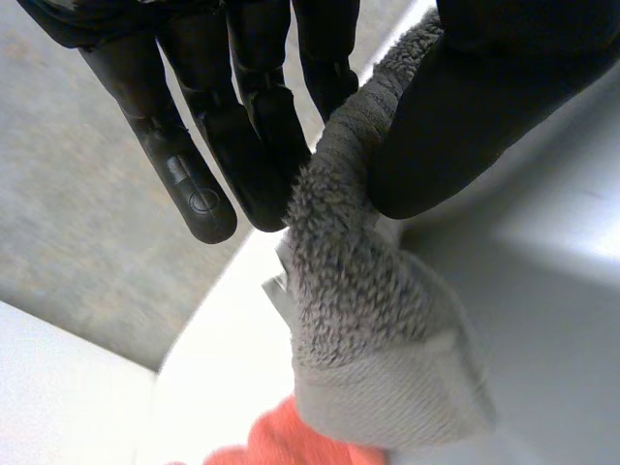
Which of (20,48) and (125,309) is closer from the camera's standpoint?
(20,48)

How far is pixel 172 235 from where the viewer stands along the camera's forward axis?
616 mm

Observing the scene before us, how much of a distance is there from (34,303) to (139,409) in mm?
237

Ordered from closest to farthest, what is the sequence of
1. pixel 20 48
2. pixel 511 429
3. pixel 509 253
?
pixel 511 429, pixel 509 253, pixel 20 48

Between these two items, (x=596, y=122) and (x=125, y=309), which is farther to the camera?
(x=125, y=309)

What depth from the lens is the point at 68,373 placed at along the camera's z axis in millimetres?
504

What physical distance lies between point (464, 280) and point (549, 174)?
0.066 meters

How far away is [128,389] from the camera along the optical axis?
548 mm

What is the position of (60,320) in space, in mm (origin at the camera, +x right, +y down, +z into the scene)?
(-393, 133, 592)

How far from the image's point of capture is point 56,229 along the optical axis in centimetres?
56.5

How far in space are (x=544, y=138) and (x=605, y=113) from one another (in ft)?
0.090

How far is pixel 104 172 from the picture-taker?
0.569 m

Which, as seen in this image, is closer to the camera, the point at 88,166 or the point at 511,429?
the point at 511,429

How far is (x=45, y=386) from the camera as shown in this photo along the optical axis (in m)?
0.462

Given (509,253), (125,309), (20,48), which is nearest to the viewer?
(509,253)

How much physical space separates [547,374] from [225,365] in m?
0.315

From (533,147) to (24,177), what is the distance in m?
0.630

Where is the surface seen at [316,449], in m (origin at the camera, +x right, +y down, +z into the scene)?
(0.003, 0.102, 0.180)

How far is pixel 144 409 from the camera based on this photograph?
52.8 centimetres

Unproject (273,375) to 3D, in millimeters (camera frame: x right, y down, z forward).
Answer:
(-29, 107, 291)

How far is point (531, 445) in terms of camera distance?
12.5 centimetres

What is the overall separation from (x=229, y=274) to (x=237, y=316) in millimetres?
175

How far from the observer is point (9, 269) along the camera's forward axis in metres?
0.557
